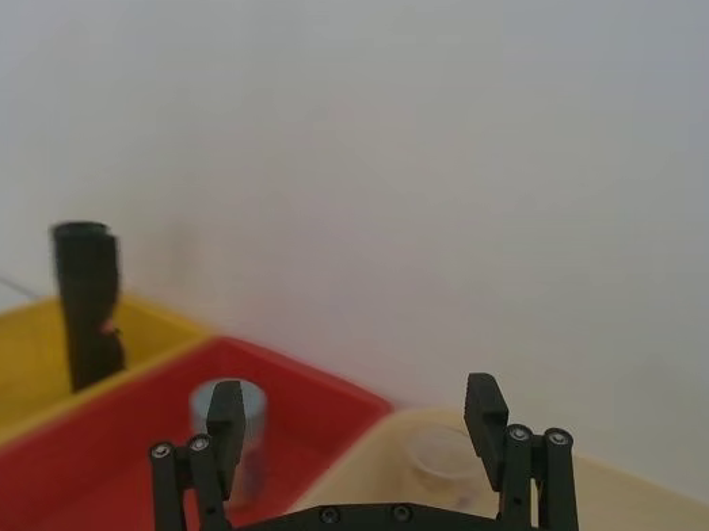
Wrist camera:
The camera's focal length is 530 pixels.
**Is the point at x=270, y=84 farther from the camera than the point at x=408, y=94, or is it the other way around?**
The point at x=270, y=84.

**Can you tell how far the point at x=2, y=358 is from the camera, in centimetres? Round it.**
46 centimetres.

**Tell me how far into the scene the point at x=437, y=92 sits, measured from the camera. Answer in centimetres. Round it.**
32 centimetres.

